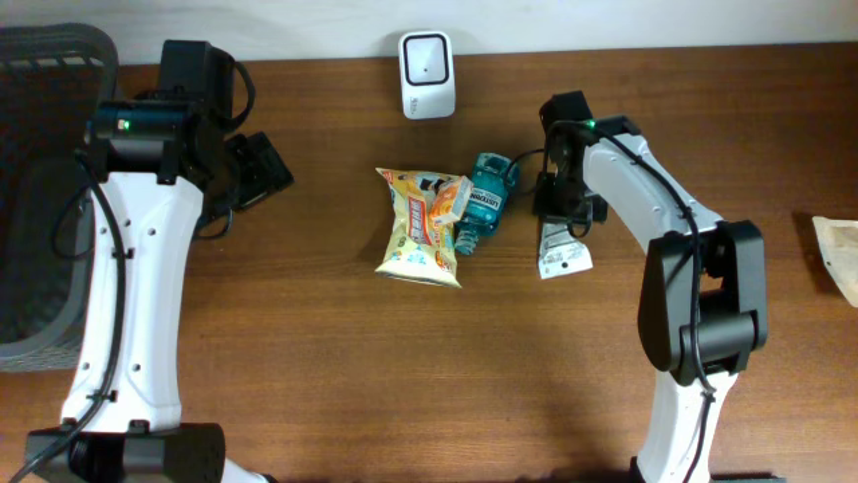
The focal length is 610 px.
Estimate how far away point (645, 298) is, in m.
0.555
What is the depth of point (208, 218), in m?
0.618
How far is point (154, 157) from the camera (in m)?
0.437
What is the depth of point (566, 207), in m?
0.828
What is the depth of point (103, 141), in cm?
44.0
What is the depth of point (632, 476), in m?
0.726
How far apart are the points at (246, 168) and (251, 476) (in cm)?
32.6
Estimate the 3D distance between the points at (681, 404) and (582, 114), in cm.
36.4
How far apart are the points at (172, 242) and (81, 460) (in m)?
0.169
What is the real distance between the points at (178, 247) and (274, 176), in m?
0.213
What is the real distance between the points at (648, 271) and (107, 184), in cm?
43.8
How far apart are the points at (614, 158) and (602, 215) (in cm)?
22.3
